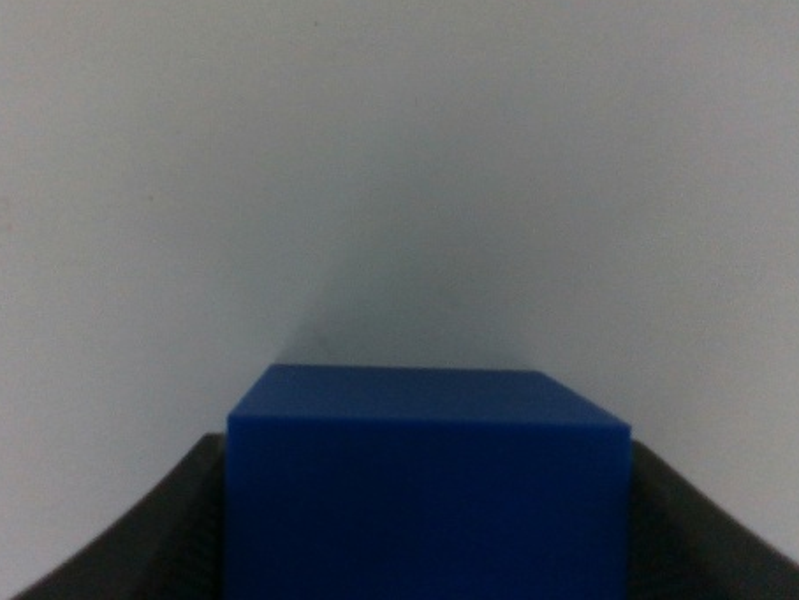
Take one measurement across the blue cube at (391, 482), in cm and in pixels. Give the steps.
Real size ≈ 5.3 cm
Edge pixels: (226, 482), (627, 482)
Size in the image = 627 - 226 = 401 px
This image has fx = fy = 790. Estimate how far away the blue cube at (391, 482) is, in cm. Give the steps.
Depth = focal length * real size / size in the image = 790 * 5.3 / 401 = 10.4 cm
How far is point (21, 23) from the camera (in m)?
0.151
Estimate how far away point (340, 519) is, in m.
0.107
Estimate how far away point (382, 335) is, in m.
0.149
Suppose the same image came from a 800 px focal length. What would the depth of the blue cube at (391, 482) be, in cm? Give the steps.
Depth = focal length * real size / size in the image = 800 * 5.3 / 401 = 10.6 cm
